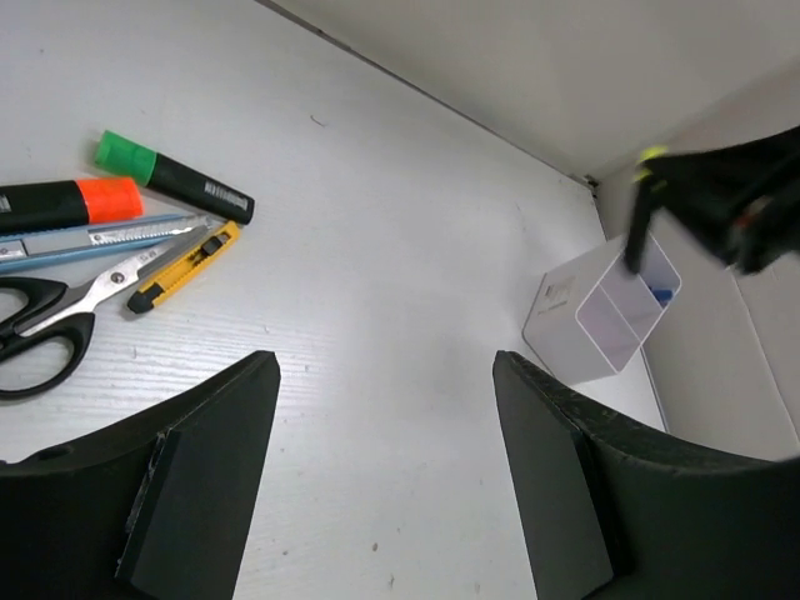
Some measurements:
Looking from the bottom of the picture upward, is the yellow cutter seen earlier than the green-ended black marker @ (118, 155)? yes
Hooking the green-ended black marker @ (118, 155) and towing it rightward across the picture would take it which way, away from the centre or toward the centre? toward the centre
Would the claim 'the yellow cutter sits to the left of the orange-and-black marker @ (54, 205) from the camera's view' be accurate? no
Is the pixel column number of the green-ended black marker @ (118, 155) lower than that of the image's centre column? yes
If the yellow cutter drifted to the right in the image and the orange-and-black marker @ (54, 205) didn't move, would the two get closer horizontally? no
